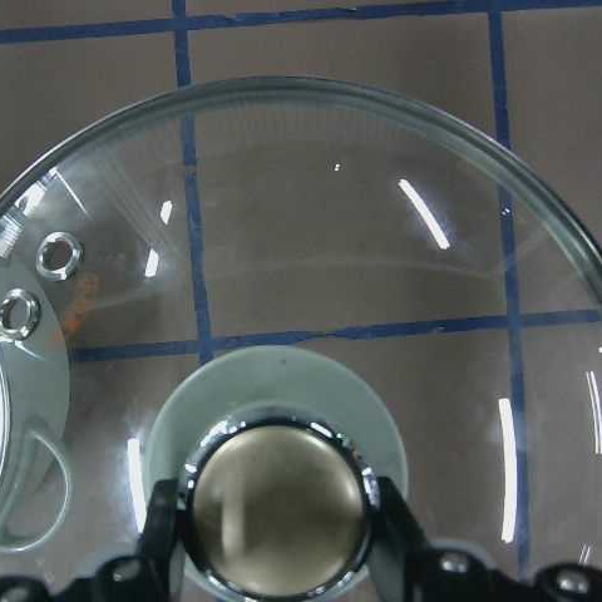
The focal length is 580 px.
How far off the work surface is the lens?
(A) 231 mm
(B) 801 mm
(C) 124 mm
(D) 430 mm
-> D
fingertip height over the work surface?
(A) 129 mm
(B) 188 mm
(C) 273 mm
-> C
